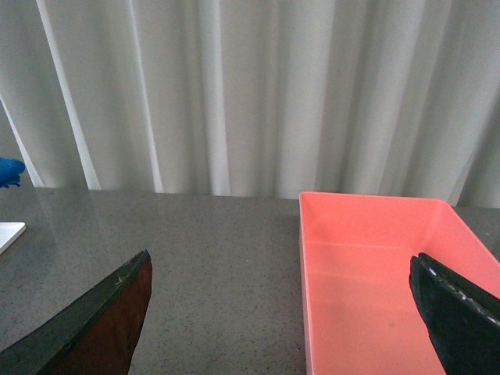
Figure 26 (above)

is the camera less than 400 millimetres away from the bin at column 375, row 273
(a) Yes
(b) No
b
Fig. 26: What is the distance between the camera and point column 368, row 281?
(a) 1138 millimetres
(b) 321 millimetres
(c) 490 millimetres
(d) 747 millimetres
c
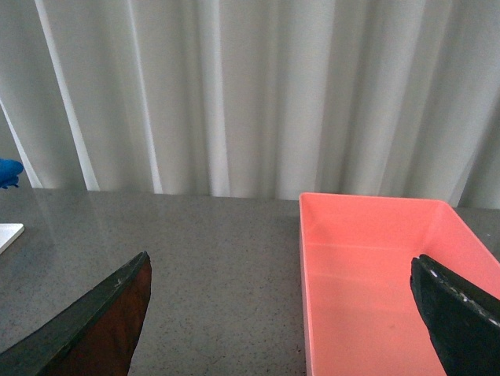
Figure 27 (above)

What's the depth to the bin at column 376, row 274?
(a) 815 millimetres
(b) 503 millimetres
b
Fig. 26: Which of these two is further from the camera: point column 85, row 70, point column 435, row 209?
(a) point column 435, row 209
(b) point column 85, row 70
b
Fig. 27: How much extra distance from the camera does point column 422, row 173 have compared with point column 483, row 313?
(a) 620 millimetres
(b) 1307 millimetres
a
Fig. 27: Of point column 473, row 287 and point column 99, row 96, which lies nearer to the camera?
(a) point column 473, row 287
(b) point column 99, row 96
a
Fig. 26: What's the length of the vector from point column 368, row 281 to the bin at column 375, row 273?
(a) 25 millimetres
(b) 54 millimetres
a
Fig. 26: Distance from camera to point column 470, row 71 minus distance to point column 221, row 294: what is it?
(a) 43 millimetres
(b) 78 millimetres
b
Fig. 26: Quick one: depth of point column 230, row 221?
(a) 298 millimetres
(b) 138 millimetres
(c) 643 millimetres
c
